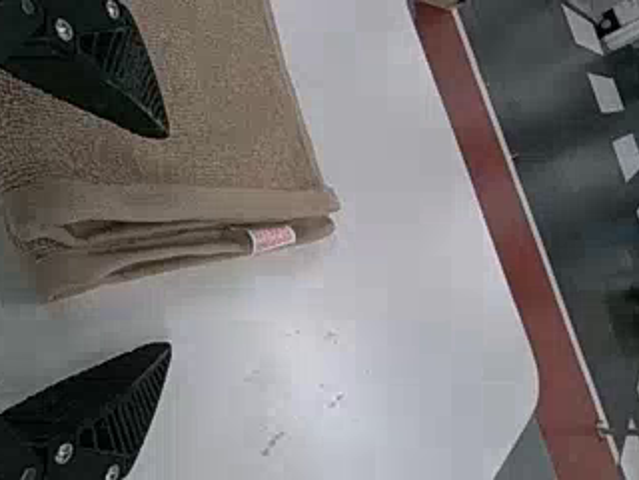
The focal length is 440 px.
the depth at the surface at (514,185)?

About 2775 mm.

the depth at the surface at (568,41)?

About 5019 mm.

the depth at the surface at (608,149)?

About 5009 mm.

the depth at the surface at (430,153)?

About 409 mm.

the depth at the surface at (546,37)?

About 4365 mm.

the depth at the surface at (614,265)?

About 3911 mm.

